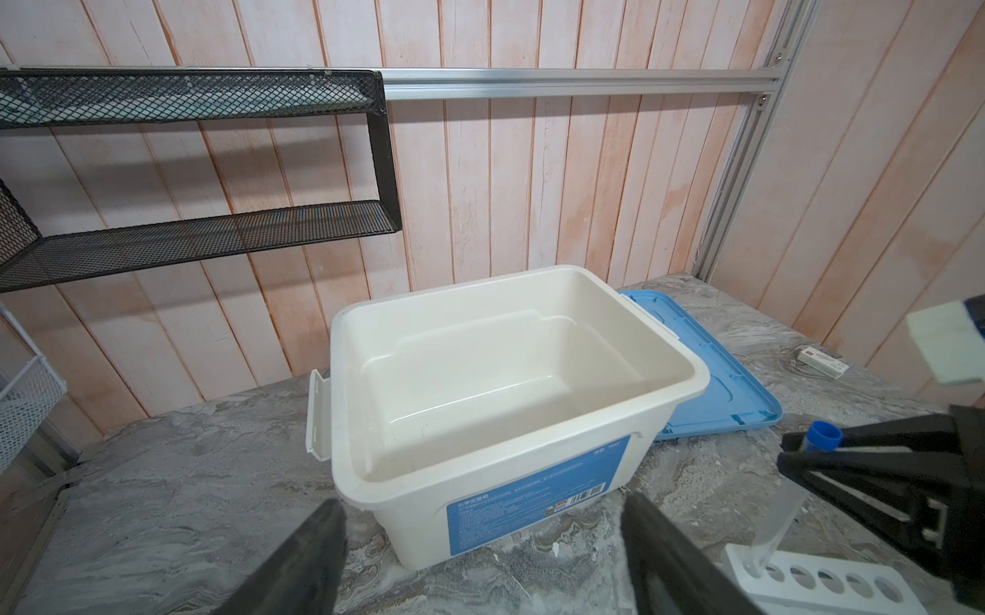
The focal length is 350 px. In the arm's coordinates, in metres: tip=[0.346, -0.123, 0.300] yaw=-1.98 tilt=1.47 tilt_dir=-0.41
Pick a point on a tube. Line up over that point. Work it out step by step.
Tube: pixel (824, 437)
Spot straight below the gripper: below the image
Error right in the image ≈ 0.222 m
Error up in the image ≈ 0.093 m
Image right, in the arm's axes = (cos(yaw), sin(yaw)) = (cos(-1.98), sin(-1.98)) = (-0.398, -0.917)
Image up, in the arm's axes = (-sin(yaw), cos(yaw)) = (0.917, -0.398)
Move = error right × image right + error up × image up = 0.222 × (-0.398, -0.917) + 0.093 × (0.917, -0.398) = (-0.003, -0.241) m
New position = tip + move = (0.346, -0.123) + (-0.003, -0.241) = (0.343, -0.364) m
Length of the move = √((-0.003)² + (-0.241)²) = 0.241 m
Lined up before moving (within 0.02 m)? 0.241 ≥ 0.02, so no
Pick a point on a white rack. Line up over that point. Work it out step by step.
White rack: pixel (831, 580)
Spot straight below the gripper: below the image
Error right in the image ≈ 0.302 m
Error up in the image ≈ 0.081 m
Image right, in the arm's axes = (cos(yaw), sin(yaw)) = (cos(-1.98), sin(-1.98)) = (-0.398, -0.917)
Image up, in the arm's axes = (-sin(yaw), cos(yaw)) = (0.917, -0.398)
Move = error right × image right + error up × image up = 0.302 × (-0.398, -0.917) + 0.081 × (0.917, -0.398) = (-0.046, -0.309) m
New position = tip + move = (0.346, -0.123) + (-0.046, -0.309) = (0.300, -0.432) m
Length of the move = √((-0.046)² + (-0.309)²) = 0.312 m
Lined up before moving (within 0.02 m)? 0.312 ≥ 0.02, so no
